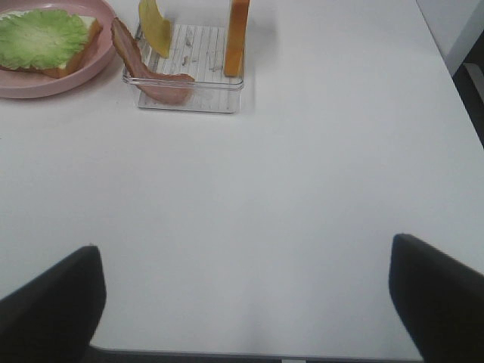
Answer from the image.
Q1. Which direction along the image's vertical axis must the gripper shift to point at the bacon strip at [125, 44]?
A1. up

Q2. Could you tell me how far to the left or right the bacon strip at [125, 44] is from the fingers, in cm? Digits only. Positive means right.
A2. -12

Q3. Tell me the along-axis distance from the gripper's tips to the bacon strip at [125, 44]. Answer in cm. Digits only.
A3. 33

